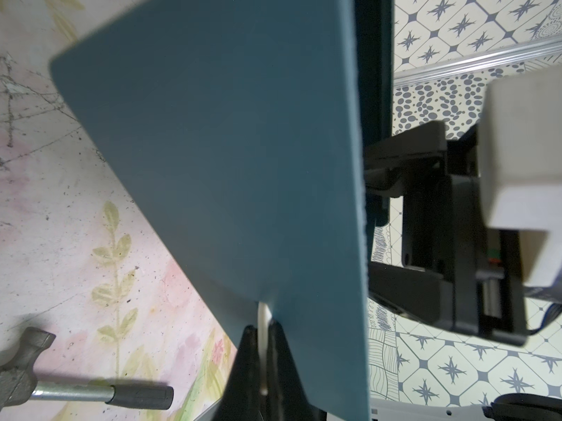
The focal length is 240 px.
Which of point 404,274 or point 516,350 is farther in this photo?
point 516,350

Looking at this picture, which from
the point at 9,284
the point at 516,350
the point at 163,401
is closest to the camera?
the point at 9,284

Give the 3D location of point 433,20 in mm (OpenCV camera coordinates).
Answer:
(396, -467, 642)

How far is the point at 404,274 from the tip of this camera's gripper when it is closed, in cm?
9.3

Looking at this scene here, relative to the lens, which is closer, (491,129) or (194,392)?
(491,129)

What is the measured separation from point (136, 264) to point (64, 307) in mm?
63

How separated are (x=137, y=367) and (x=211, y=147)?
0.862 ft

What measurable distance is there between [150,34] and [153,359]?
28.7cm

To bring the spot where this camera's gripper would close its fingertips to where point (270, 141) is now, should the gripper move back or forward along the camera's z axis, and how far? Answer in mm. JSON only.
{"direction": "back", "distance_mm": 47}

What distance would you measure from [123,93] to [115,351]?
9.37 inches

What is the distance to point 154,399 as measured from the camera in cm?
22.5

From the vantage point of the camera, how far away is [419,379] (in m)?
0.606

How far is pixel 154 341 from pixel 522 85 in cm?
31.0

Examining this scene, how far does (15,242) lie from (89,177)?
0.064 metres

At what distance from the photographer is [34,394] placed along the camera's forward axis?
14.1 cm

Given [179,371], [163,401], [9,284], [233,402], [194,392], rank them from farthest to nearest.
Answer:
[194,392], [179,371], [163,401], [9,284], [233,402]

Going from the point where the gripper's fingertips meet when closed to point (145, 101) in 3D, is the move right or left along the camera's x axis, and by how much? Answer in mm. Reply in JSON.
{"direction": "left", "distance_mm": 22}

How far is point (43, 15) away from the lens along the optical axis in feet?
0.517

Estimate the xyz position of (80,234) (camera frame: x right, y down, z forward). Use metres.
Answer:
(-0.162, 0.018, 0.178)

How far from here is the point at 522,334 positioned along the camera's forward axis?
0.397ft

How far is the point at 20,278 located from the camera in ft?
0.472

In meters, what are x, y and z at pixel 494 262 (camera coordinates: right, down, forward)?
(0.107, 0.024, 0.129)

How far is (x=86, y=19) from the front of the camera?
0.606 feet

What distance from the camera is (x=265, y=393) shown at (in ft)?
0.250

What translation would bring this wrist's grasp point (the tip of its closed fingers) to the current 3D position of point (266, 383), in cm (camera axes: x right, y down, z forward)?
(0.3, 0.3, -2.0)

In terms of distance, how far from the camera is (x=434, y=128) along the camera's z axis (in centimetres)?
14.9

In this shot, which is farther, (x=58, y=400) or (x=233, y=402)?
(x=58, y=400)
